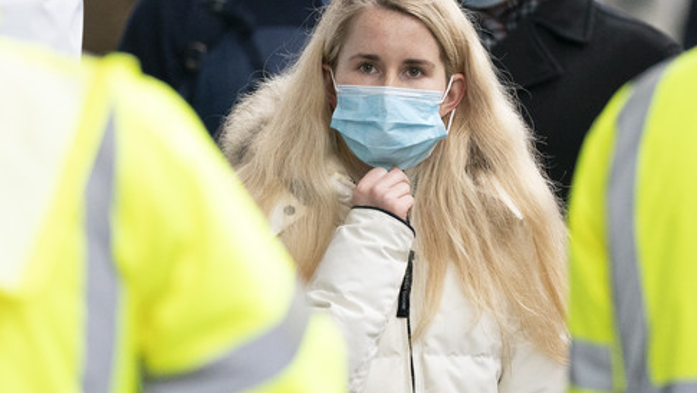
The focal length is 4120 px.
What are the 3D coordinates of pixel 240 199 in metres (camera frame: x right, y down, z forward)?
(-0.13, 0.00, 5.06)

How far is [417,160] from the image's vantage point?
808 cm

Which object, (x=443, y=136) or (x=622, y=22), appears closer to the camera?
(x=443, y=136)

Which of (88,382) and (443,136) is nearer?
(88,382)

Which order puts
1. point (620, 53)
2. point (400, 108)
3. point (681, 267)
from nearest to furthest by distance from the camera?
point (681, 267), point (400, 108), point (620, 53)

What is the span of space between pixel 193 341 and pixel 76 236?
198 mm

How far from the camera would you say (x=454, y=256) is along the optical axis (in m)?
7.60

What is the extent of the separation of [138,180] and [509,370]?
8.93 feet

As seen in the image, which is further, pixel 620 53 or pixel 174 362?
pixel 620 53

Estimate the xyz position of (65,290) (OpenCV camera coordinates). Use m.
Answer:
(-0.33, 0.11, 4.80)

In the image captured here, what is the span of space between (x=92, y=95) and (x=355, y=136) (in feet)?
10.4

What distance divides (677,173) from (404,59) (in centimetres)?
241

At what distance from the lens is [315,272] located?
7.60 metres

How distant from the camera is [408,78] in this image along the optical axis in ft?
26.9

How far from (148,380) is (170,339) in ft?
0.51

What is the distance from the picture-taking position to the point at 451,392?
7.32 metres

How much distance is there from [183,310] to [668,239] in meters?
1.16

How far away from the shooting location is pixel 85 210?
482 cm

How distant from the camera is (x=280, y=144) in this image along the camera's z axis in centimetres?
816

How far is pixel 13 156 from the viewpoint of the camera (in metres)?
4.72

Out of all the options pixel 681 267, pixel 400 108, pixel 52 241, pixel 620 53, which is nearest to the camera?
pixel 52 241

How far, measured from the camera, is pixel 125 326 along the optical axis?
489cm

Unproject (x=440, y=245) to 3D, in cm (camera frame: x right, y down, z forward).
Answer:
(17, 9, 763)
